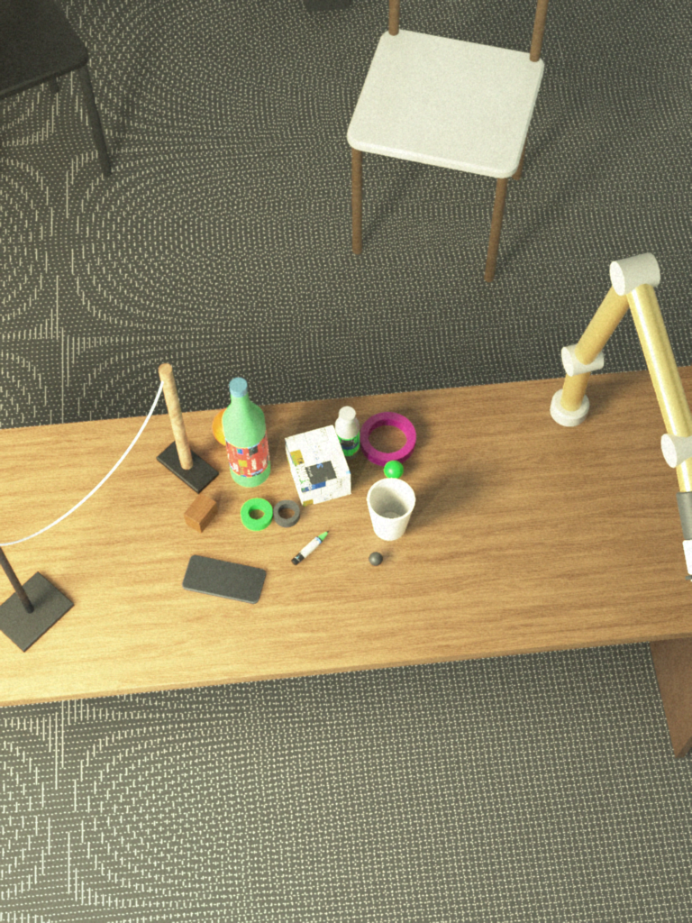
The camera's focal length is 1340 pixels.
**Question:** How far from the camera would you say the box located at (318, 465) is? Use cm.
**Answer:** 248

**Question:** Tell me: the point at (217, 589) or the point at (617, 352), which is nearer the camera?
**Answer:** point at (217, 589)

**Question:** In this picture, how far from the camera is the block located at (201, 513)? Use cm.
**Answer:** 247

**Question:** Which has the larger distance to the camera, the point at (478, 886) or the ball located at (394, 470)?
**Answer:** point at (478, 886)

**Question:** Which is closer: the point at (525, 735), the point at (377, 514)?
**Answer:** point at (377, 514)

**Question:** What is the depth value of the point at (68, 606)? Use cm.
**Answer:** 241

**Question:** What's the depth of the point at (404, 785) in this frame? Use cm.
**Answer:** 305

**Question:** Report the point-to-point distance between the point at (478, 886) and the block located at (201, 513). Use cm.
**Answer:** 111

